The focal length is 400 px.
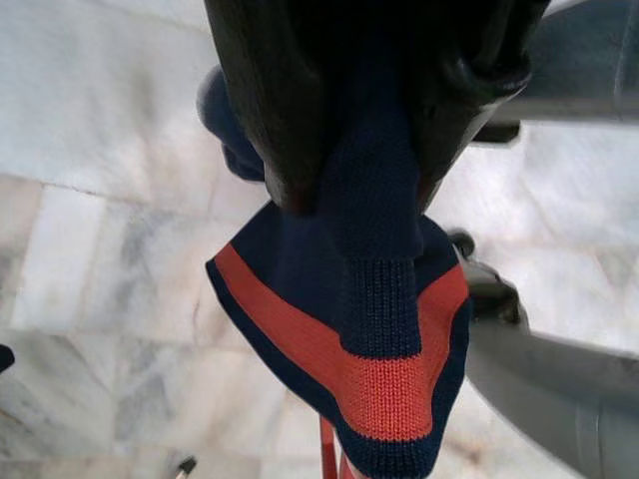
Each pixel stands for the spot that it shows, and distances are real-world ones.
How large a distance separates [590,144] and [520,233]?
0.198 metres

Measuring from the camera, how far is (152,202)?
71.0 cm

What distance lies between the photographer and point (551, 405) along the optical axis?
0.268m

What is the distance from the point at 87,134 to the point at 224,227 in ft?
0.908

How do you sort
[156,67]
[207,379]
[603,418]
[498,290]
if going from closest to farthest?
[603,418] → [498,290] → [156,67] → [207,379]

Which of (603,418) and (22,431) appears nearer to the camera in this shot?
(603,418)

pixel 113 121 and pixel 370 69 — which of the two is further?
pixel 113 121

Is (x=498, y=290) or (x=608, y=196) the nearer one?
(x=498, y=290)

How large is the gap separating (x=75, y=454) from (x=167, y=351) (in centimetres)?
33.5

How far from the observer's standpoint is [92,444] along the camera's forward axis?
0.846 m

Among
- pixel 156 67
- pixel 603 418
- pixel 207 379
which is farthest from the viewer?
pixel 207 379

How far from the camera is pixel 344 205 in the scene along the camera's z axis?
6.3cm

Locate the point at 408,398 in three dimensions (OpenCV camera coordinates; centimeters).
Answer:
(1.4, 2.4, 6.3)

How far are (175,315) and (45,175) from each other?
33.5cm

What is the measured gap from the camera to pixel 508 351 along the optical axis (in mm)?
322

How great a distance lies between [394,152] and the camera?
6.1cm

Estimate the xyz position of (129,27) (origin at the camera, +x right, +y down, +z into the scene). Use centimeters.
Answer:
(-30.7, -35.8, 63.8)

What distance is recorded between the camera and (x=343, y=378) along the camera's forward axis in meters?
0.068

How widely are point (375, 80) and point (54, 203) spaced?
798 mm

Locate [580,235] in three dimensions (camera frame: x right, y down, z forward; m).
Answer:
(0.500, -0.025, 0.752)

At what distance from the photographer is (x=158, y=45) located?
65.0 cm

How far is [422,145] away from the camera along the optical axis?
0.063m

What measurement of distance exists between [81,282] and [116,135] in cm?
28.2
